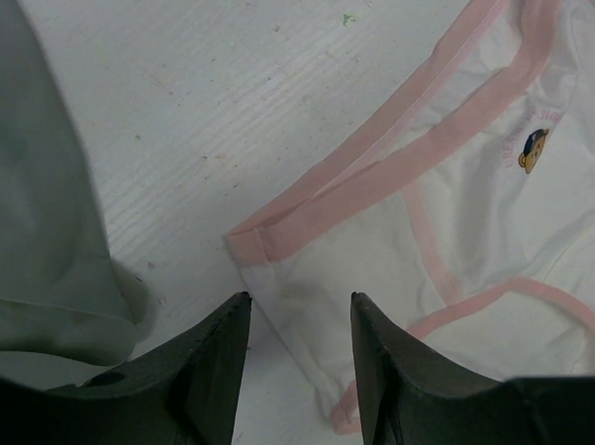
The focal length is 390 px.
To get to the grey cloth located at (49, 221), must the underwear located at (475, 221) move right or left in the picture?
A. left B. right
A.
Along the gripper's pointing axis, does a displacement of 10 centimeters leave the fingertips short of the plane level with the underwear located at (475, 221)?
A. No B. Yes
A.
